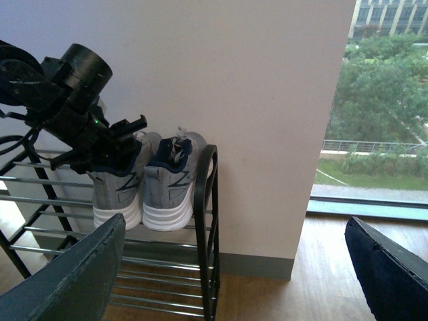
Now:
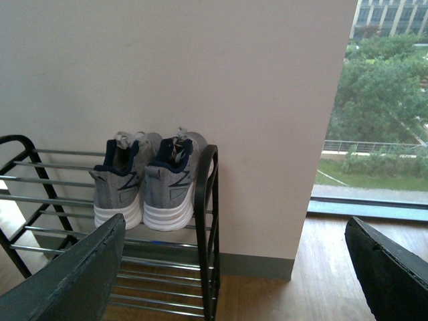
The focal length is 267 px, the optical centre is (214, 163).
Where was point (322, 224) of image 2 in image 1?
[322, 223]
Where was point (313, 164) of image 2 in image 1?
[312, 163]
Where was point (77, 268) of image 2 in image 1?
on the gripper
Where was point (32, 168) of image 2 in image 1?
[31, 169]
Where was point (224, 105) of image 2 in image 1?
[223, 105]
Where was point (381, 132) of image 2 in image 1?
[381, 131]
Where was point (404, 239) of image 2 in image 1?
[405, 239]
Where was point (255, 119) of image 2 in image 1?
[255, 119]
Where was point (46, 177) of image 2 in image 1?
[45, 178]
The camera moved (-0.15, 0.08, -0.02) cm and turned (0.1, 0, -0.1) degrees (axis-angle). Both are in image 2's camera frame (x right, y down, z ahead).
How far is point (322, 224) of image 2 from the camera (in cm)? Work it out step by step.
In image 1: (322, 223)
Lens distortion: small
Corrected for the turn = (322, 223) rotated by (-0.1, 0, 0.1) degrees = (322, 224)
Disparity in x = 322 - 322 = 0 px, too small to triangulate
Estimated depth ≈ 116.5 cm
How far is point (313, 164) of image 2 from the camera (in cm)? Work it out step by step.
In image 1: (312, 163)
Lens distortion: small
Corrected for the turn = (312, 163) rotated by (-0.1, 0, 0.1) degrees = (312, 164)
Disparity in x = 312 - 313 = -1 px, too small to triangulate
Estimated depth ≈ 61.2 cm
